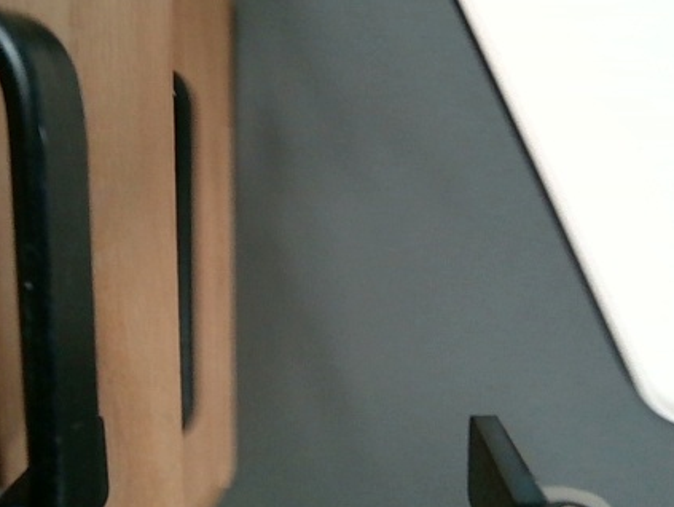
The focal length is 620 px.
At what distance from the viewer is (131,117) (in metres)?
0.172

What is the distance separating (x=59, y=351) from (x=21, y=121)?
3.8cm

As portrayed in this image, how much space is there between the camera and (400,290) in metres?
0.376

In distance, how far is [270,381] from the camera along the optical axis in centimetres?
41.0

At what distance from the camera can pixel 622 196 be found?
333mm

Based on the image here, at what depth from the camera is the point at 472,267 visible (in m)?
0.362

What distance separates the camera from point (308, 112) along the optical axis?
1.201ft

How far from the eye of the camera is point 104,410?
164 mm

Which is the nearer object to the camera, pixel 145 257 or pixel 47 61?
pixel 47 61

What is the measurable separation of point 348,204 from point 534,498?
0.275m

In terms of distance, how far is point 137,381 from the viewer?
0.179 meters

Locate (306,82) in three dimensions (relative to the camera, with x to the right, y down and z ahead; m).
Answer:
(-0.018, -0.103, 0.362)

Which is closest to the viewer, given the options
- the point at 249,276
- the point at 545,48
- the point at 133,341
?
the point at 133,341

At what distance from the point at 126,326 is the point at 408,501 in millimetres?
287

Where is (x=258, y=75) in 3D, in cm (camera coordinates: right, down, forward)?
(-4.8, -10.9, 36.9)

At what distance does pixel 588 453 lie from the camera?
0.368 meters

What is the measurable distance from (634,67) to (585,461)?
0.225m

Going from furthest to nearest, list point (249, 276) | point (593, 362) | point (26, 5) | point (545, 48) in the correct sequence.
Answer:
point (249, 276)
point (593, 362)
point (545, 48)
point (26, 5)

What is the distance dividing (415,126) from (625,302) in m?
0.152

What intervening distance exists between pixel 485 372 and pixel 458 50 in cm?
18.8

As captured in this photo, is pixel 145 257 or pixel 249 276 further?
pixel 249 276

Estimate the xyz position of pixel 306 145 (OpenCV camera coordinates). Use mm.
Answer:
(-19, -66, 370)

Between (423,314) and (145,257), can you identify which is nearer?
(145,257)
